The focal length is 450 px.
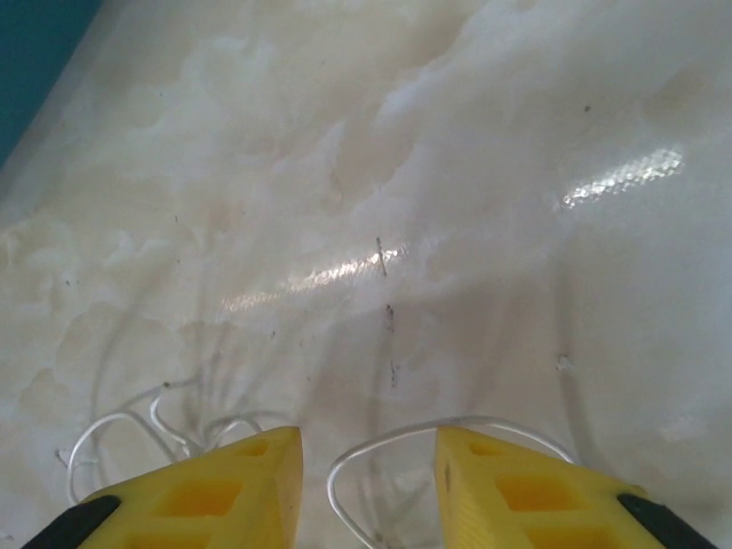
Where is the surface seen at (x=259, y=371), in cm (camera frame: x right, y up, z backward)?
(-2.9, -2.5, -12.2)

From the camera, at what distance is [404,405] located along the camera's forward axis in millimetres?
113

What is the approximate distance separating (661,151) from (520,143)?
1.08 inches

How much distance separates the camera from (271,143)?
11.0 cm

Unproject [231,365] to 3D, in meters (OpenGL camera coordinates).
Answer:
(-0.037, -0.024, -0.124)

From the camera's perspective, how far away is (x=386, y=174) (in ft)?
0.34

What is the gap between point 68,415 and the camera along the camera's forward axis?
0.469 feet

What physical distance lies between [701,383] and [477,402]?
47 millimetres

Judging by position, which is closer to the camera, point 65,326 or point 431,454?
point 431,454

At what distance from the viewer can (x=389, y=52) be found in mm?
100

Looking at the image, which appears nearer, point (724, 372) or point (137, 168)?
point (724, 372)

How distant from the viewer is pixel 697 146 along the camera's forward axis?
0.289 ft

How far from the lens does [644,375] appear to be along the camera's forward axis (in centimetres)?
9.8

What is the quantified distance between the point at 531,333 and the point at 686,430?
39 mm

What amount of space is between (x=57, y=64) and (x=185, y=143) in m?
0.04

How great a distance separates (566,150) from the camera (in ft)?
0.31

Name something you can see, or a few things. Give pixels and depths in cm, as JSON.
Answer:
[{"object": "pale table", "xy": [618, 177], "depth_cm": 9.3}]

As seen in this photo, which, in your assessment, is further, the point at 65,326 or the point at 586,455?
the point at 65,326
